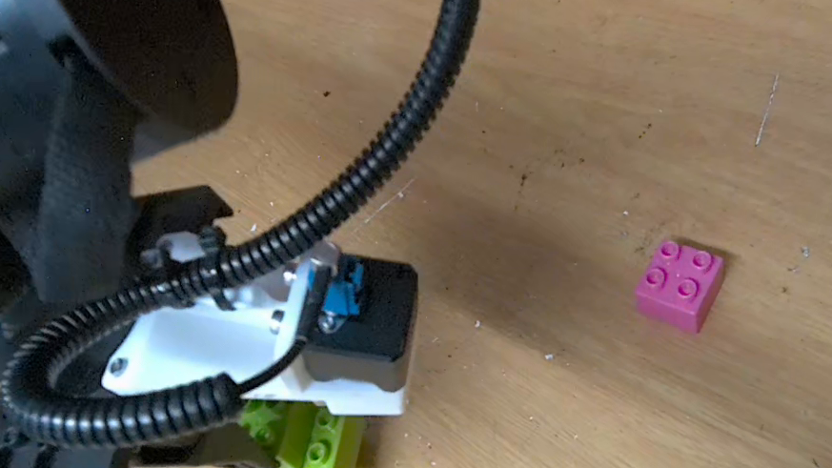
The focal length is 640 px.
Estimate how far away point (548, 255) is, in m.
0.359
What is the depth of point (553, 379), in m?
0.321
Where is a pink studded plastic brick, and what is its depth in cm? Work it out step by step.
Position in the image: (677, 292)
Edges: (664, 321), (693, 249)
Apparent size = sqrt((693 - 664)^2 + (321 - 249)^2) = 78 px
Physical size ≈ 3.5 cm
Distance from the camera = focal length * physical size / apparent size = 640 * 3.5 / 78 = 28.7 cm
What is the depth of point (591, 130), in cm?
39.5
